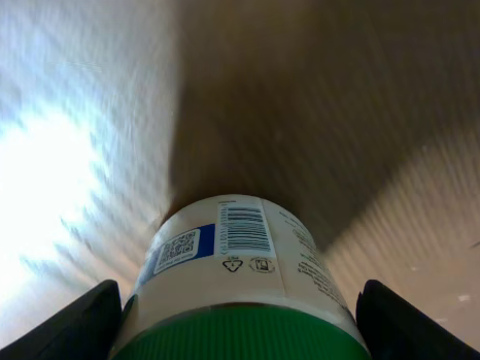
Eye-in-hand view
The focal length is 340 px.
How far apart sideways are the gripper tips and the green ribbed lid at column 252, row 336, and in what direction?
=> right: 0.4 cm
